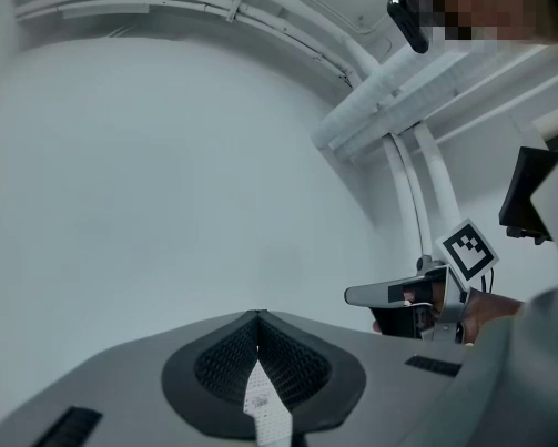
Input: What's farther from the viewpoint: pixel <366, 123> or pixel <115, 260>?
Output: pixel <366, 123>
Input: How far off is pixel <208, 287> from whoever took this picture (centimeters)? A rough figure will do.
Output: 48
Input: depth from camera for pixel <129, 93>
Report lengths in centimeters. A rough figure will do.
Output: 46
